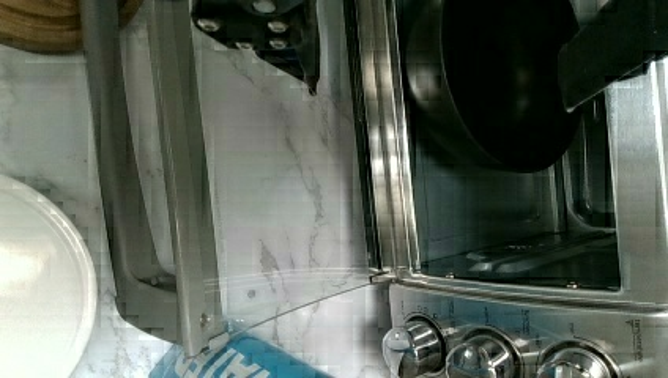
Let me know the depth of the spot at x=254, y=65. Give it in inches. 13 in
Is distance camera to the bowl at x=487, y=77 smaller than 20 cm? No
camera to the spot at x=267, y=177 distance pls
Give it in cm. 34 cm
